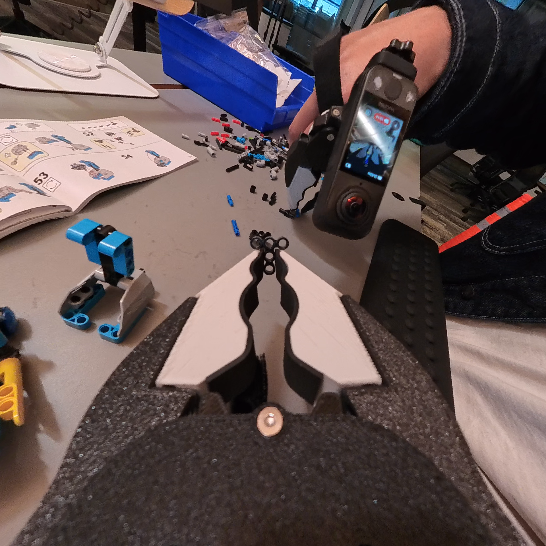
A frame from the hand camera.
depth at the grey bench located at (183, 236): 23.4 cm
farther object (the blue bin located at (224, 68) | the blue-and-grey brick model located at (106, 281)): The blue bin
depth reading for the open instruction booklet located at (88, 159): 23.8 cm
